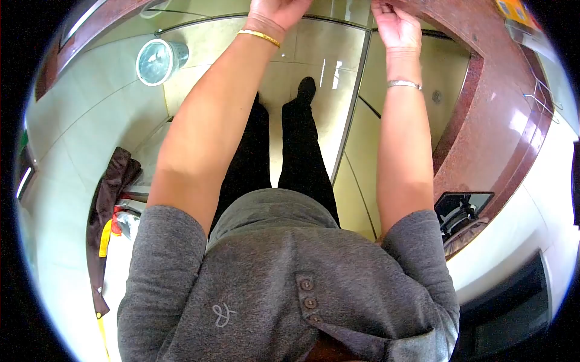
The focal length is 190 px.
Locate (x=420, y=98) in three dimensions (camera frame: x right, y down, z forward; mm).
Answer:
(181, -130, 220)

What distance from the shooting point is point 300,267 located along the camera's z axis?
0.185 m

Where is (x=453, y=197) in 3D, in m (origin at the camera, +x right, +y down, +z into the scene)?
(0.549, 0.053, 0.504)

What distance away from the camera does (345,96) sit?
1000 millimetres

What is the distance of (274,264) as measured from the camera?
6.58 inches

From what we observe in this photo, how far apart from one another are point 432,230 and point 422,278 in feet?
0.198

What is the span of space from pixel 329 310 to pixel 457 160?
41.7cm

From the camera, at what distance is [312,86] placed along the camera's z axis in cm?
90.5

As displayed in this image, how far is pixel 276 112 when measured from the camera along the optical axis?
36.24 inches

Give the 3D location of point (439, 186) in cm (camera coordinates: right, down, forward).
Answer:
(35.2, 0.8, 37.8)

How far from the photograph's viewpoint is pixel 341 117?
3.586 ft

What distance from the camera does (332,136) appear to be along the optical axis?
3.911 ft

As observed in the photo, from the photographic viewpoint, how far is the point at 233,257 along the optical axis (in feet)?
0.543

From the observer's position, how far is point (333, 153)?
1242mm
